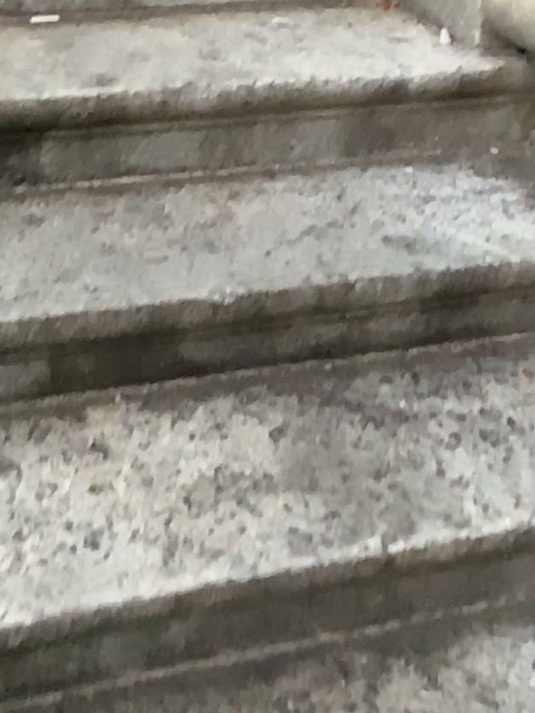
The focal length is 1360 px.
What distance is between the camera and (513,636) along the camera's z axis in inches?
58.8

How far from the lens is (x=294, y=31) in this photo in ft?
6.50

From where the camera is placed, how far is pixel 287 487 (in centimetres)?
147

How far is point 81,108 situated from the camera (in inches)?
68.9

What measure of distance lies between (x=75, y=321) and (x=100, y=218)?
10.0 inches

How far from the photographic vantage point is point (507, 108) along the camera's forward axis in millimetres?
1960

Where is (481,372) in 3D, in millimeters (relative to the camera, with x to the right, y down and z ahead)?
(265, 19, 1695)

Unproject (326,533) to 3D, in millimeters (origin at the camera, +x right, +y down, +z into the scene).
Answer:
(60, 177, 1399)

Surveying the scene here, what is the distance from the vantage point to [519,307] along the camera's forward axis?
173 cm

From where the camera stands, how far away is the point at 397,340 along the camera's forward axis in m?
1.69

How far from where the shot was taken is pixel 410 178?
1.87 meters

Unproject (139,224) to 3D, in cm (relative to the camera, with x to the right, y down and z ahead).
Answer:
(-16, -17, 172)

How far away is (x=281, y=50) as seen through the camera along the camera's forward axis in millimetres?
1918
